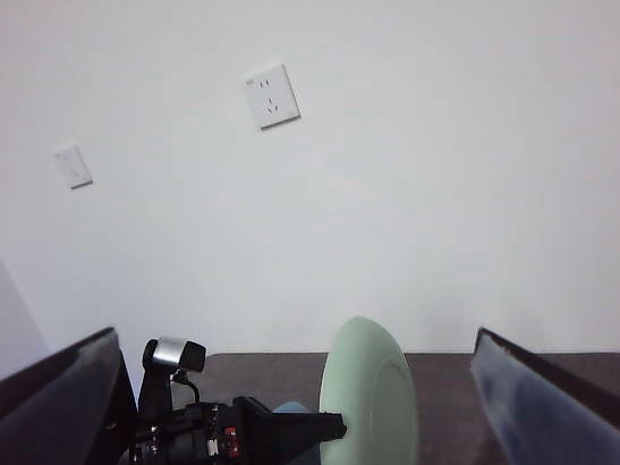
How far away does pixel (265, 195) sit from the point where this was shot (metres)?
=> About 0.90 m.
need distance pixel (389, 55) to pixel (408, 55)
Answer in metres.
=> About 0.03 m.
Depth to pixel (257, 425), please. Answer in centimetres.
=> About 37 cm.
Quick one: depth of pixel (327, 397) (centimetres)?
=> About 41 cm.
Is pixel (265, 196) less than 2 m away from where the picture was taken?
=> Yes.
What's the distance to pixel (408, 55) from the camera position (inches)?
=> About 28 in.
